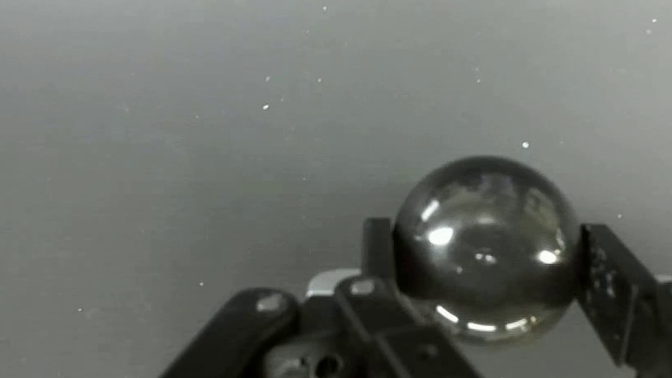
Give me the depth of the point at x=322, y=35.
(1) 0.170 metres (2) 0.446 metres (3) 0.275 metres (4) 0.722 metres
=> 3
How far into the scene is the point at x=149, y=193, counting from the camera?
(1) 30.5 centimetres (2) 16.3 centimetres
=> 1
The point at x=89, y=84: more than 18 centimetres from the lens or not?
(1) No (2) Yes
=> 2
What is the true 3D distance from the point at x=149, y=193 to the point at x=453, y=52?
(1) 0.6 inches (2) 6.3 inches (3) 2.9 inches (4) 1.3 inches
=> 2
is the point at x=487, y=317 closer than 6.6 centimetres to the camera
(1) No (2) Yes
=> 1
